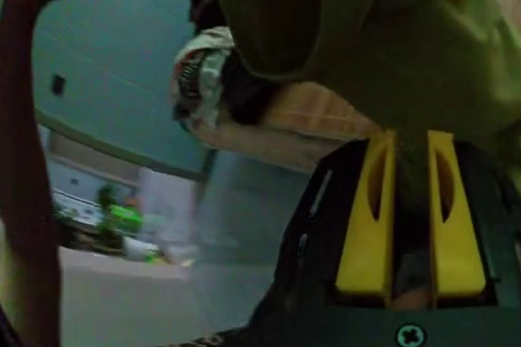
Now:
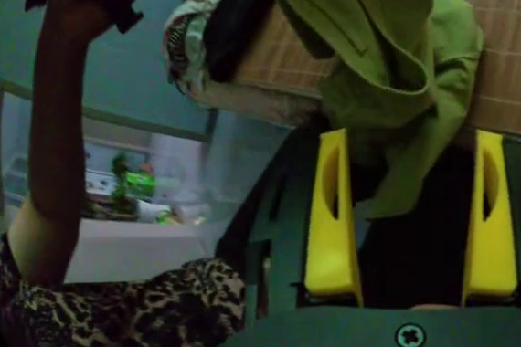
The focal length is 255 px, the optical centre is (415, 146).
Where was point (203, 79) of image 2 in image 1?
[218, 119]
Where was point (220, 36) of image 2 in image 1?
[243, 77]
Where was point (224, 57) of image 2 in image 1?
[250, 99]
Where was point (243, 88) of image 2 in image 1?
[275, 132]
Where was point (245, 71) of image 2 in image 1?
[278, 115]
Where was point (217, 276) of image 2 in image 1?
hidden
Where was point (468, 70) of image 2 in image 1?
out of view
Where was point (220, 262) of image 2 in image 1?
hidden
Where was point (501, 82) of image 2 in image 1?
out of view
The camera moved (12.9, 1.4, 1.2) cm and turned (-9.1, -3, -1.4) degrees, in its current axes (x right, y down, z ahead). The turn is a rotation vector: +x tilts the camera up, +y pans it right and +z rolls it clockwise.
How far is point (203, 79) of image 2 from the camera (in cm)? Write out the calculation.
Same point in image 1: (218, 119)
Lens distortion: too large to triangulate
Depth by eye ~ 73.6 cm
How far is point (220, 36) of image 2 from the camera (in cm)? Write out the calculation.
Same point in image 1: (243, 77)
Lens distortion: too large to triangulate
Depth by eye ~ 58.2 cm
